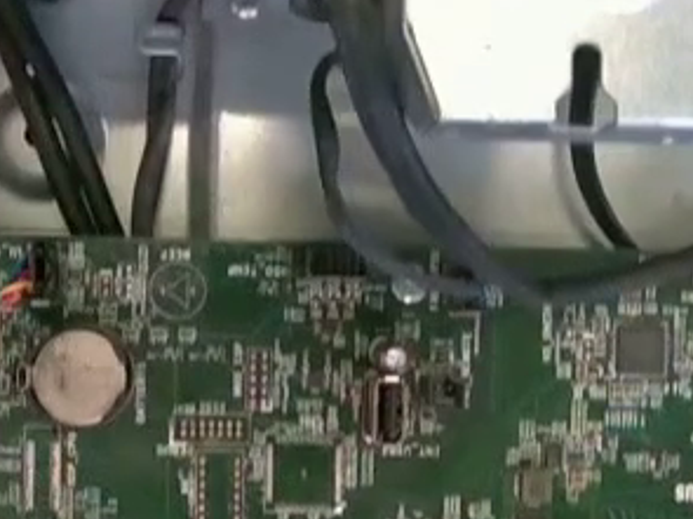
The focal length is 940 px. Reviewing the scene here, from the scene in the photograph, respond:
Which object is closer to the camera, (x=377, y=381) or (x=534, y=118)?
(x=534, y=118)

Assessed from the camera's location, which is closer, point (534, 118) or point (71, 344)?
point (534, 118)

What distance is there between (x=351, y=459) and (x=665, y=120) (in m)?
0.105

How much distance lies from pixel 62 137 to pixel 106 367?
0.056 meters

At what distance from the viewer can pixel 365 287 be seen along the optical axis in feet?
0.676

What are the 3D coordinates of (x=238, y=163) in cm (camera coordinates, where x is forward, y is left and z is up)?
(21.8, 2.5, 2.2)

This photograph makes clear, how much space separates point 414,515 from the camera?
204 mm

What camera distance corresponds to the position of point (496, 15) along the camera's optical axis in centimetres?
12.7

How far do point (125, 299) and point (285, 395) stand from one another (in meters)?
0.041

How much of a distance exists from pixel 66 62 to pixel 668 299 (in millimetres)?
147

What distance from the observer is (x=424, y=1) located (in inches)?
4.97

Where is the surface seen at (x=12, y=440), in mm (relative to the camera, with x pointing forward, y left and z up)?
(195, 72, -39)

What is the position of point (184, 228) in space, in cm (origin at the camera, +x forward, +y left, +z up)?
(21.6, 3.8, 0.7)

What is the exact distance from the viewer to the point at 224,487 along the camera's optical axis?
0.654 feet

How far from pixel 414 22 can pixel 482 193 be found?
100 millimetres

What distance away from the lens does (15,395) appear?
195 mm

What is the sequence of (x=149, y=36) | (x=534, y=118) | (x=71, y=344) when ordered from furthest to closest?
(x=149, y=36) > (x=71, y=344) > (x=534, y=118)

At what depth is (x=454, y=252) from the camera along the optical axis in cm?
16.5

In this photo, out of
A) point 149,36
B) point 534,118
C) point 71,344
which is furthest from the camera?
point 149,36

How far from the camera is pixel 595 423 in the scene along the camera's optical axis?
210mm

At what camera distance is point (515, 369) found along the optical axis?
20.9cm

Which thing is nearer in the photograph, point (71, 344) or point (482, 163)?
point (71, 344)
